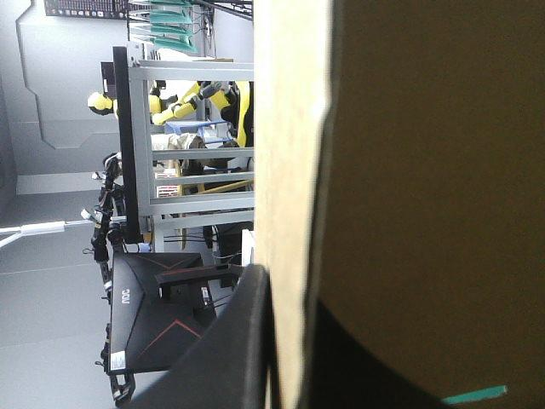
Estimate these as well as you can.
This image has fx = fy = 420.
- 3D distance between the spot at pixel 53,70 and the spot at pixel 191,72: 3.35 m
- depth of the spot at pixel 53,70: 4.17 m
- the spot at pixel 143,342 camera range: 1.92 m
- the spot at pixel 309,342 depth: 0.08 m
